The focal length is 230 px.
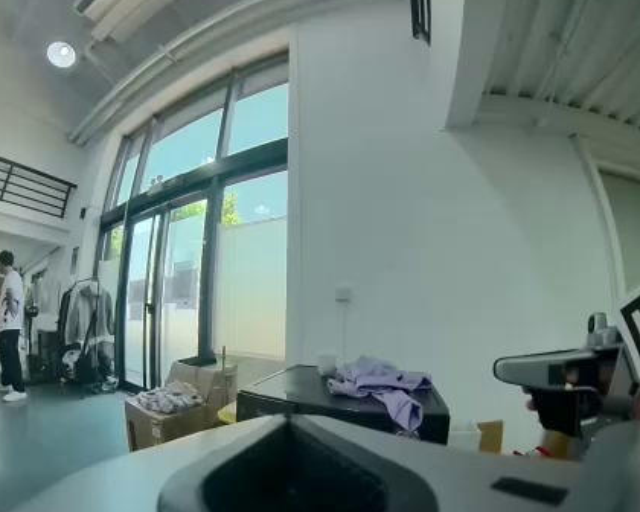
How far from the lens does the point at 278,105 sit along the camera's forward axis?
248.0 cm

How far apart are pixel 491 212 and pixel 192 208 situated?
2.78 m

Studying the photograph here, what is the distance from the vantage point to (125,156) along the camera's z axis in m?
3.56

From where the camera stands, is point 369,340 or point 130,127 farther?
point 130,127

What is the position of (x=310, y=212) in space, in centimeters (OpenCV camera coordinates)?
(-6.6, -30.5, 162.4)

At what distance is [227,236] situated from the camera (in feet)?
7.14

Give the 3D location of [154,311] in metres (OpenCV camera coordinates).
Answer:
(-1.922, 0.592, 2.203)

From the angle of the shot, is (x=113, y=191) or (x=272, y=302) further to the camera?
(x=113, y=191)

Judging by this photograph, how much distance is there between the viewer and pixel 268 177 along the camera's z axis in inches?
87.81

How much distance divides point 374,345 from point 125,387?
323.6 cm

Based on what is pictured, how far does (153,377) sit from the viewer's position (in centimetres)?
198.6

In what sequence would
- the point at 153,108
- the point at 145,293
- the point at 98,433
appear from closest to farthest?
the point at 98,433, the point at 145,293, the point at 153,108

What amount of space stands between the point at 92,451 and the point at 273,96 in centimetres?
393.3

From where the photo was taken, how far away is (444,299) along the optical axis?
1.26 metres

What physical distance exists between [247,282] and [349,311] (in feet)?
3.37

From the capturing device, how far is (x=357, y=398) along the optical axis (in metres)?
0.56

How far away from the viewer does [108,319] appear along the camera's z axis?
2.29 meters

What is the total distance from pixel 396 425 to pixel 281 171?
222.5 centimetres

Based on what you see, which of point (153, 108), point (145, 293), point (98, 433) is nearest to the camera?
point (98, 433)

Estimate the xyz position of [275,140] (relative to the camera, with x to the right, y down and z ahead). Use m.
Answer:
(-0.410, -1.145, 2.185)

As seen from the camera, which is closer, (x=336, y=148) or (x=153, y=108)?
(x=336, y=148)

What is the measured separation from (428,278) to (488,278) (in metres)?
0.36

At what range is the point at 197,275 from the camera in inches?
85.85
